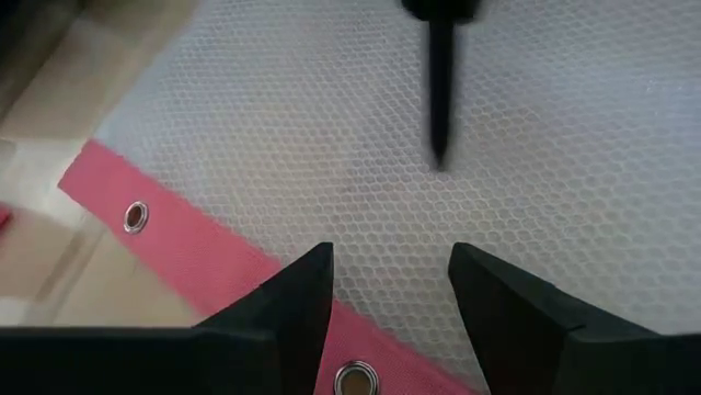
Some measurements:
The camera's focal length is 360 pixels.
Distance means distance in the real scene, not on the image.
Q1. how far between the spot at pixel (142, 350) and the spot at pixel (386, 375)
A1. 0.089 m

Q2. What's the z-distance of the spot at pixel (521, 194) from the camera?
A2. 0.120 m

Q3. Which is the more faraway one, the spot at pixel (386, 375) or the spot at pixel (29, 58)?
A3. the spot at pixel (29, 58)

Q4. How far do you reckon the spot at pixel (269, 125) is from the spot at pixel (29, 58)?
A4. 0.196 m

